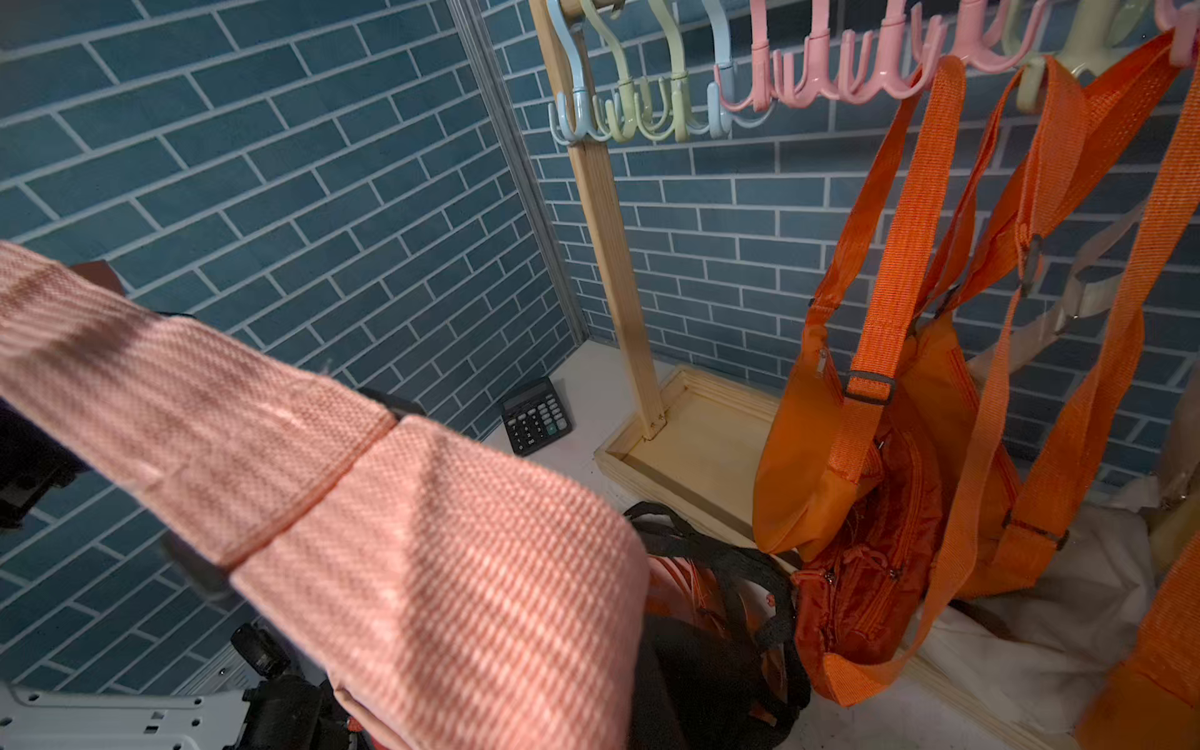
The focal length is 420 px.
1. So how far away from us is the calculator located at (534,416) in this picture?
826mm
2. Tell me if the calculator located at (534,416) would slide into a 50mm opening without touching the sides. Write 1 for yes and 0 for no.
0
